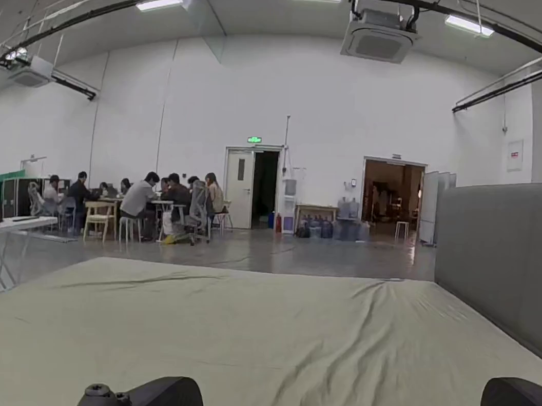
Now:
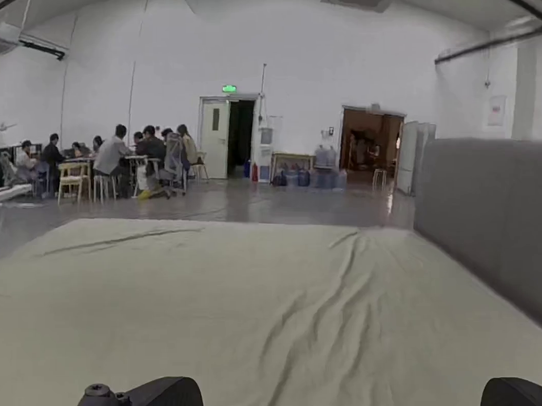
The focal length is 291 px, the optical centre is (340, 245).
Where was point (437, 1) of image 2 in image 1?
[451, 50]
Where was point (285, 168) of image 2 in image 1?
[308, 220]
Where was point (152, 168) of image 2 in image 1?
[178, 214]
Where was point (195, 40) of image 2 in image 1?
[221, 91]
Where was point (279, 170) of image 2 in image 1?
[302, 221]
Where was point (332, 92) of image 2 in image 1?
[354, 143]
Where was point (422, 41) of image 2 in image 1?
[439, 90]
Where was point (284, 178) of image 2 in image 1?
[307, 230]
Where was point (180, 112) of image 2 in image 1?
[207, 161]
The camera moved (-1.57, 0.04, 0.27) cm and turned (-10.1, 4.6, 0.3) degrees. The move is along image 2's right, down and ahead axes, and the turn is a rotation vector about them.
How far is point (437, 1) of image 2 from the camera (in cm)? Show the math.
Same point in image 1: (451, 50)
Lens distortion: too large to triangulate
Depth ≈ 561.1 cm
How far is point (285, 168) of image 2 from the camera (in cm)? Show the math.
Same point in image 1: (308, 220)
Lens distortion: small
Corrected for the turn = (308, 220) rotated by (10.1, -4.6, -0.3) degrees = (282, 167)
Shift in x = 282 - 285 = -3 px, too small to triangulate
Depth ≈ 654.5 cm
